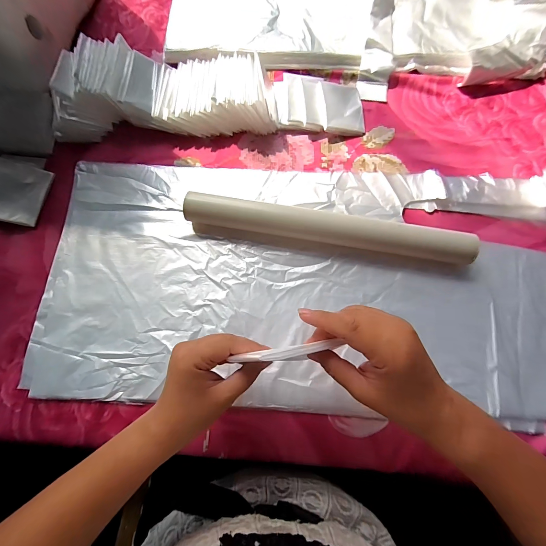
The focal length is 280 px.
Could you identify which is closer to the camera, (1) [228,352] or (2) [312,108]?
(1) [228,352]

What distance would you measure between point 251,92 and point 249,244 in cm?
20.4

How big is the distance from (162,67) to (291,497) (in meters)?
0.595

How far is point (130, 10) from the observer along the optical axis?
480 millimetres

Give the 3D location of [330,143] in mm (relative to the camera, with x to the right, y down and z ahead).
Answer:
(85, -192, 413)

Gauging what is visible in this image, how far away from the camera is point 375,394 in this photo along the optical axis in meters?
0.209

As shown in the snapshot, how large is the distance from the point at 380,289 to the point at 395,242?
0.062m

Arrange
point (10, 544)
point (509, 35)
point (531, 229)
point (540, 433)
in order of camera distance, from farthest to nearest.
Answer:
point (509, 35) → point (531, 229) → point (540, 433) → point (10, 544)

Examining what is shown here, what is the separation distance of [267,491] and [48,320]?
0.341 meters

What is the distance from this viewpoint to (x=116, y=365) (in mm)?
334

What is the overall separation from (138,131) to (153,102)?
5.3cm

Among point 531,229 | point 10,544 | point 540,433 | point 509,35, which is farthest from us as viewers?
point 509,35

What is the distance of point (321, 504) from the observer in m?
0.318

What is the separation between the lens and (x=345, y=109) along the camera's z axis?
41.4cm

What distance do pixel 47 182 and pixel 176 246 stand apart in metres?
0.210

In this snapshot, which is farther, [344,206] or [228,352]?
[344,206]

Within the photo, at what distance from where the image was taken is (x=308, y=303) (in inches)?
13.84

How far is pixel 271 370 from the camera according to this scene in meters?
0.331

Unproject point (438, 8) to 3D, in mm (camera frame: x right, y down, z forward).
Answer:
(272, -433, 454)

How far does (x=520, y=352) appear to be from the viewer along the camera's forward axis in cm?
32.9

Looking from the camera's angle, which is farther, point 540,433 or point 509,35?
point 509,35

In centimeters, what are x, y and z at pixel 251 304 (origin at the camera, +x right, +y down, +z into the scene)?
(-2.7, 4.0, 35.1)

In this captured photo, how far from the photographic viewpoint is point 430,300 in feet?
1.158
